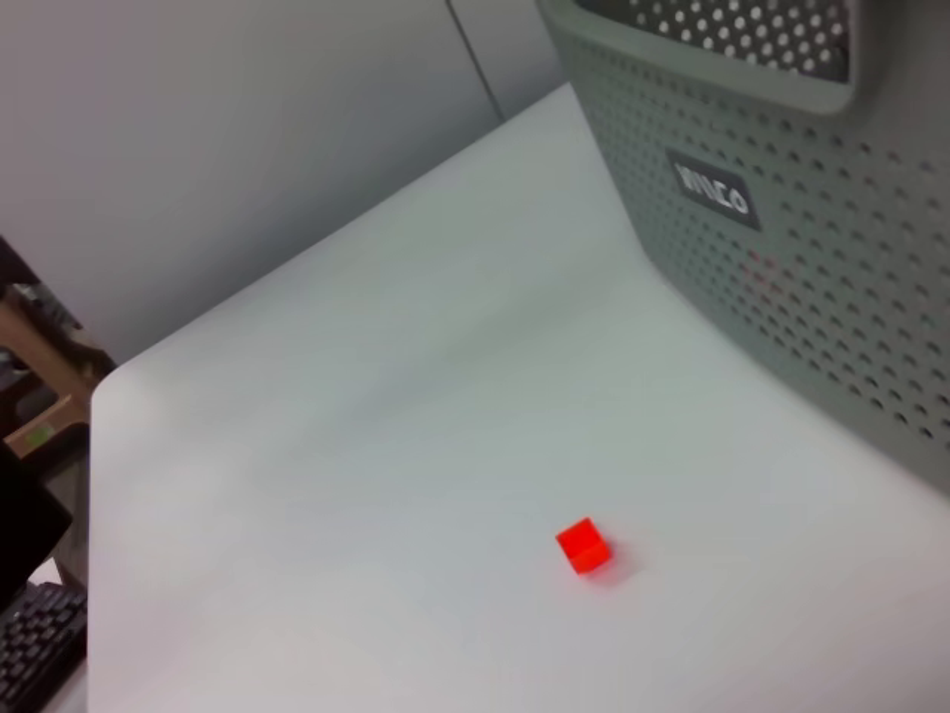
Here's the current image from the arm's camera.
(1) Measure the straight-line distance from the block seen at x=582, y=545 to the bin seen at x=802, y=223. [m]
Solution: 0.144 m
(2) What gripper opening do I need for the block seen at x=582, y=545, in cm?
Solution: 1.6 cm
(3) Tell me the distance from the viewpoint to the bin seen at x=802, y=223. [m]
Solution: 0.270 m
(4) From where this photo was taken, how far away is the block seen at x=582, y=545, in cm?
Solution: 34.2 cm
